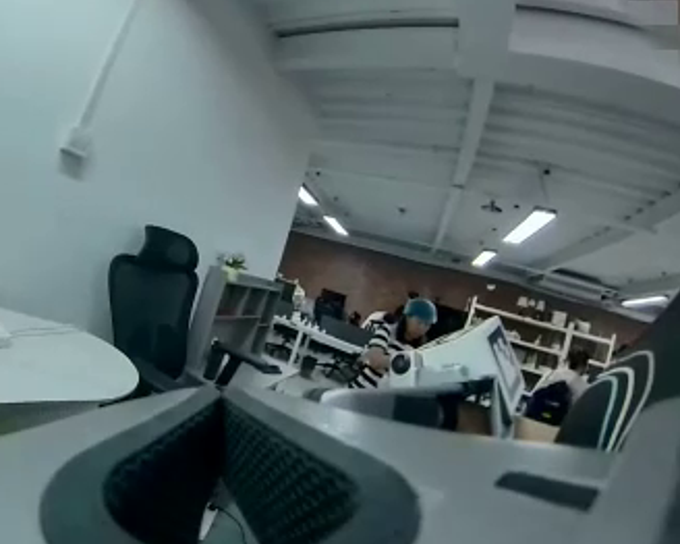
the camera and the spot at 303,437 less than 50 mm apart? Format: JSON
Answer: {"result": false}
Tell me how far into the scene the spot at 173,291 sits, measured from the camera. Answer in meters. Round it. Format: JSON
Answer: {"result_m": 1.25}
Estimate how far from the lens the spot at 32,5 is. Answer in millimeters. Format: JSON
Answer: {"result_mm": 417}
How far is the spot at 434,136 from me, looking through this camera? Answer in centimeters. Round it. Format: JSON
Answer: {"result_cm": 276}
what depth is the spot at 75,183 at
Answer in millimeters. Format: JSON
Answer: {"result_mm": 783}
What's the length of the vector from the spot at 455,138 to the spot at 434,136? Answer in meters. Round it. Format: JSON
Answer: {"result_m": 0.18}
